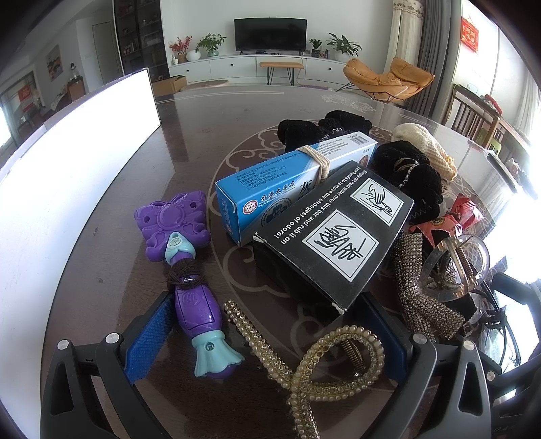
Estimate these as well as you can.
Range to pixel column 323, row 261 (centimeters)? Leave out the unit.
10.0
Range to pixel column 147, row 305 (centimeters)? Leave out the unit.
11.9
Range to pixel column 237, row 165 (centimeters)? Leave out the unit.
20.2
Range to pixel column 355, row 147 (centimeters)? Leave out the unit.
14.7
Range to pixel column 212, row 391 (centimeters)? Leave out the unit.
9.0
